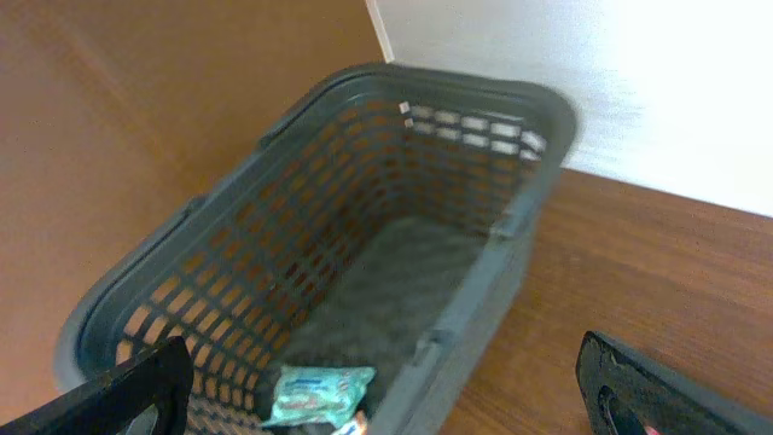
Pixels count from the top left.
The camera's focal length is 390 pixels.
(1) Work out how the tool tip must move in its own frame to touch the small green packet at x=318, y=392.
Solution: left by 3.1 inches; down by 12.0 inches; forward by 9.7 inches
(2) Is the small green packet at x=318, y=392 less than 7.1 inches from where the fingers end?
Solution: no
